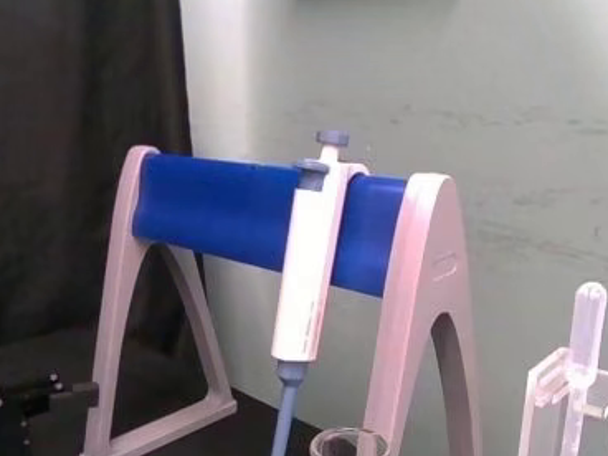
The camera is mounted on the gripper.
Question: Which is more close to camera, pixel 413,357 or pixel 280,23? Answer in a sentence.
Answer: Of pixel 413,357 and pixel 280,23, the camera is closer to pixel 413,357.

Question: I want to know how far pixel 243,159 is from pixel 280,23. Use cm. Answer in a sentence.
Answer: A straight line from pixel 243,159 to pixel 280,23 would be 22.0 cm long.

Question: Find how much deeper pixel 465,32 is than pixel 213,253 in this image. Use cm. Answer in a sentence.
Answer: Subtracting the depth of pixel 213,253 from that of pixel 465,32 gives 29.5 cm.

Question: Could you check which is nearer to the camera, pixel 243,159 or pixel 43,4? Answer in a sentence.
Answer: In this photo, of pixel 243,159 and pixel 43,4, the one closer to the camera is pixel 43,4.

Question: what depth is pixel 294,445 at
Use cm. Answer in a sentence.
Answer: Along the camera's viewing axis, pixel 294,445 is 60.6 cm out.

